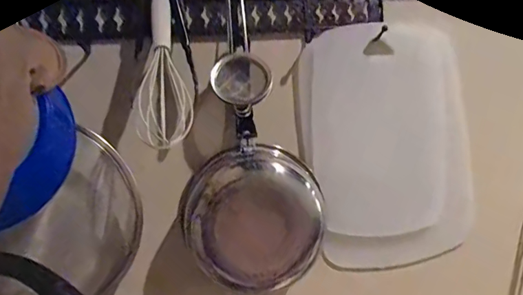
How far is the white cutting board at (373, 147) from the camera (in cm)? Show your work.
Endpoints: (379, 23), (379, 271)
Actual span ≈ 35.6 cm
Apparent span = 271 - 23 = 248 px
Focal length ≈ 460 px
Depth = focal length · actual span / apparent span = 460 · 35.6 / 248 = 66.0 cm
